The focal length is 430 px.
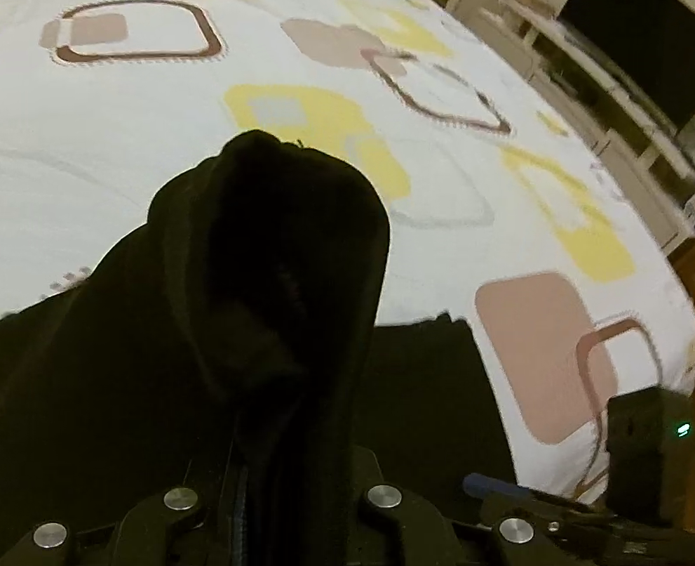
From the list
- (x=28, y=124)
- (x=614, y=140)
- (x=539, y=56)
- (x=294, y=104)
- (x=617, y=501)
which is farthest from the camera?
(x=539, y=56)

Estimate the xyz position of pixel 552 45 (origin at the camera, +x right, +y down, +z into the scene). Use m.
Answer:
(1.008, -1.114, 1.645)

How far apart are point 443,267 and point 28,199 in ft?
1.244

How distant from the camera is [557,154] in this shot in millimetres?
703

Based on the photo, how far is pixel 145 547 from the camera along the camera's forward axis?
0.054 m

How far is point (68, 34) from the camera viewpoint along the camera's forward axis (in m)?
0.433

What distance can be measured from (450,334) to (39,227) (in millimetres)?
334

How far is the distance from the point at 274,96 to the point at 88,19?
34.3cm

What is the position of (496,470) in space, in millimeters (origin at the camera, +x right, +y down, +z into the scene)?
(116, 136, 287)

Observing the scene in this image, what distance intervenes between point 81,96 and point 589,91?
190.7 centimetres

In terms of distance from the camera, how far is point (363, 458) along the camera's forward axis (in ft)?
0.292

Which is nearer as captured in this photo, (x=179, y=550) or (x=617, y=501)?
(x=179, y=550)

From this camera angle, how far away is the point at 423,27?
87.5 centimetres

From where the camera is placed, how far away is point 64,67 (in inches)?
15.33

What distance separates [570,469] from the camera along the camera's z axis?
1.097 feet

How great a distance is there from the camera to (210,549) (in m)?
0.060

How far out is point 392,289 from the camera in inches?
14.40

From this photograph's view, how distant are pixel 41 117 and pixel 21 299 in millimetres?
224

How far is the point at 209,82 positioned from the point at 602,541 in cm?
54.5

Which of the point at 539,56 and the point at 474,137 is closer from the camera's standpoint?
the point at 474,137

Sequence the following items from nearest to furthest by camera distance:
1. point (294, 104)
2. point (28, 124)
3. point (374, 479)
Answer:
point (374, 479), point (28, 124), point (294, 104)

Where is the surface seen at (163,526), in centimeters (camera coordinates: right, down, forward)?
(-3.0, 4.2, 6.0)
